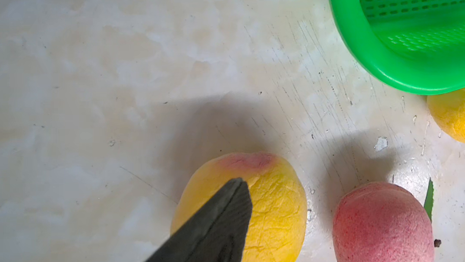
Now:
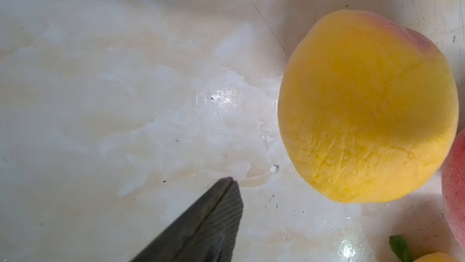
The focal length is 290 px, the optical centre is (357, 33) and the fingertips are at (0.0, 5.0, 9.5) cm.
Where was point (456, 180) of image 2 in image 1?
[337, 245]
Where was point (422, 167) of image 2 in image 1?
[275, 252]
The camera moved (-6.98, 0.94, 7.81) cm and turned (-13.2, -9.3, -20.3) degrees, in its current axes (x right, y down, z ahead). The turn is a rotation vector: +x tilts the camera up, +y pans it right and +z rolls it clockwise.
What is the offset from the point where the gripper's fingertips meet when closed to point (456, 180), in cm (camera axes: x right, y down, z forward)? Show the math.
In image 1: (337, 245)
Lens distortion: small
Without the rotation = (337, 245) rotated by (13.2, 9.3, 20.3) degrees = (331, 146)
Shift in x = 331 - 456 = -125 px
Pixels from centre = 331 - 357 = -26 px
Depth = (focal length × move right - pixels from centre × move ahead) / shift = (290 × (-6.98) - (-26) × 7.81) / (-125) = (-2024.2 - (-203.06)) / (-125) = -1821.14 / (-125) = 14.6 cm
Right of the camera ≈ 5.0 cm
Down from the camera ≈ 6.9 cm
Offset = (right, down, depth) - fingertips = (5.0, 6.9, 14.6) - (0.0, 5.0, 9.5) = (5.0, 1.9, 5.1) cm
Would closing now pinch that exact spot? no
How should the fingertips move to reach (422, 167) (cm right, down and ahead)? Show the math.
In image 1: (275, 252)
Lens distortion: small
Without the rotation = (275, 252) rotated by (13.2, 9.3, 20.3) degrees = (281, 129)
Shift in x = 281 - 422 = -141 px
Pixels from centre = 281 - 357 = -76 px
Depth = (focal length × move right - pixels from centre × move ahead) / shift = (290 × (-6.98) - (-76) × 7.81) / (-141) = (-2024.2 - (-593.56)) / (-141) = -1430.64 / (-141) = 10.1 cm
Right of the camera ≈ 2.3 cm
Down from the camera ≈ 4.4 cm
Offset = (right, down, depth) - fingertips = (2.3, 4.4, 10.1) - (0.0, 5.0, 9.5) = (2.3, -0.6, 0.6) cm
Would closing now pinch that exact spot? maybe
